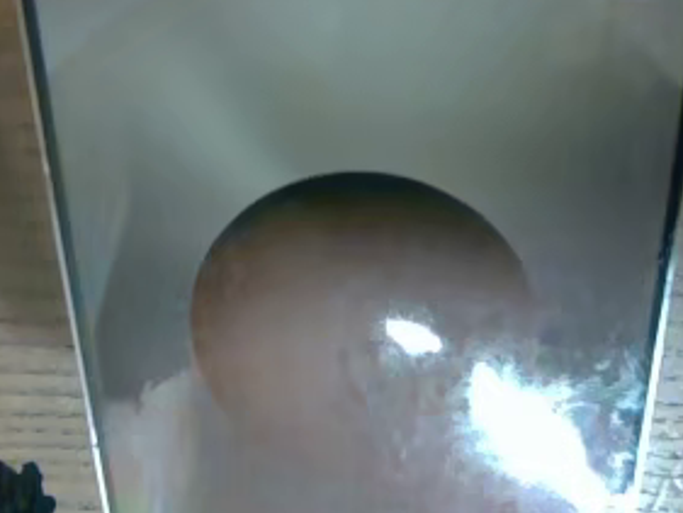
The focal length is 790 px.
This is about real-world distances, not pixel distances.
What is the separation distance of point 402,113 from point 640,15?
2.9 cm

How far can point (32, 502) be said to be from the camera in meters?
0.126

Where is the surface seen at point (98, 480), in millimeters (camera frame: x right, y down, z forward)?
(-39, 36, 132)

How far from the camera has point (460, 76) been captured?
3.53 inches

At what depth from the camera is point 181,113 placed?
0.310 feet

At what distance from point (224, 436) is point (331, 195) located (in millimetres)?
39

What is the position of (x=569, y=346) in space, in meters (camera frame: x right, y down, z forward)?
(0.030, 0.012, 0.103)

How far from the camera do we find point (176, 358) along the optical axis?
0.109 m

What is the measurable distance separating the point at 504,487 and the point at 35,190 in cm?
7.8

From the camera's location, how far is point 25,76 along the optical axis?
0.106 meters

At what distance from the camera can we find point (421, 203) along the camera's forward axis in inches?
3.78

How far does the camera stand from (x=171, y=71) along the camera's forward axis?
9.3 cm

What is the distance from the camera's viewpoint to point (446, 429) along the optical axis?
0.109 metres

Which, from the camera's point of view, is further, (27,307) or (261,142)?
(27,307)

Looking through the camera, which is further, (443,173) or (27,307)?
(27,307)

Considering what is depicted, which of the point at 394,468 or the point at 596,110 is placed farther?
the point at 394,468

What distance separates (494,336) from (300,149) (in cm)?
3.5

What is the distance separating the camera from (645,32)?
0.086 m

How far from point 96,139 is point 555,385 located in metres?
0.067

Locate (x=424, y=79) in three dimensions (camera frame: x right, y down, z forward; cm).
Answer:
(1.0, -2.1, 9.0)

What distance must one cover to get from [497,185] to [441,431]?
0.036 metres
